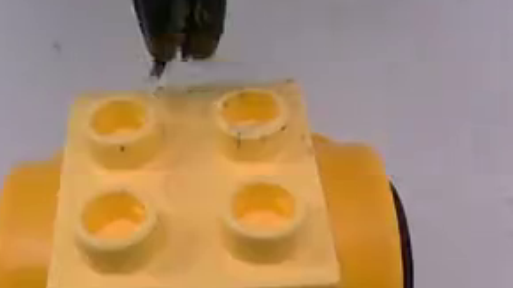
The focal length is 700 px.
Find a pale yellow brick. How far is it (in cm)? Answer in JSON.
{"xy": [188, 200], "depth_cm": 8.4}
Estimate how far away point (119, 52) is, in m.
0.165
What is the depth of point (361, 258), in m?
0.096
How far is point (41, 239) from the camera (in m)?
0.096
